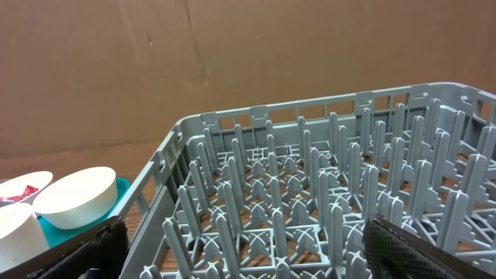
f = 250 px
Checking: how far is the rack located at (310, 194) from my camera right now?
Answer: about 35.2 centimetres
What's the sideways correction so the jaws line up with the rack located at (310, 194)?
Answer: 8.9 centimetres to the right
